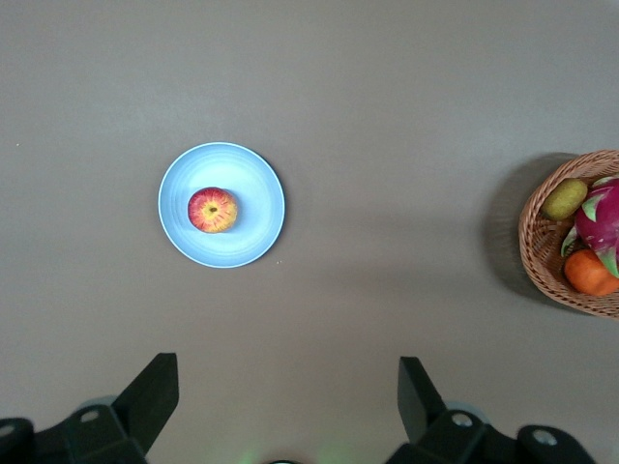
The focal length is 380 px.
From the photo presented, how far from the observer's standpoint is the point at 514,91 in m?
0.590

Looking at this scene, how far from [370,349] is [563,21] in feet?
1.995

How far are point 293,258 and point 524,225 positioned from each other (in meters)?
0.365

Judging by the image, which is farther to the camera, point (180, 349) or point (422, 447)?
point (180, 349)

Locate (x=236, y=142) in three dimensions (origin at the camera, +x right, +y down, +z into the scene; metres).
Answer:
(-0.121, -0.150, 0.598)

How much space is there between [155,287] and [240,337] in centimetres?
16.9

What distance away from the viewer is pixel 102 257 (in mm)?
627

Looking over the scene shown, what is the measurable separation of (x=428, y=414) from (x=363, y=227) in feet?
1.696

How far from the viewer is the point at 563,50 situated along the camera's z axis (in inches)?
22.86

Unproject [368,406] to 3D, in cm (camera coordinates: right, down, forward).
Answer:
(10.3, 31.1, 68.0)

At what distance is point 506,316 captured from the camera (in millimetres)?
655

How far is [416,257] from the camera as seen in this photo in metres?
0.635

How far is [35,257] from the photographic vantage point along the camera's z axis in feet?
2.052

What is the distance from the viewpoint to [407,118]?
0.595m

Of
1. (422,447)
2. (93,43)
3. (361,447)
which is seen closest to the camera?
(422,447)

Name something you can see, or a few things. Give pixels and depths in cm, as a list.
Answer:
- light blue plate (247,243): 61.4 cm
- brown wicker basket (537,262): 60.3 cm

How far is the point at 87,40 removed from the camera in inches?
22.34

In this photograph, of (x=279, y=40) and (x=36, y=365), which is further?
(x=36, y=365)
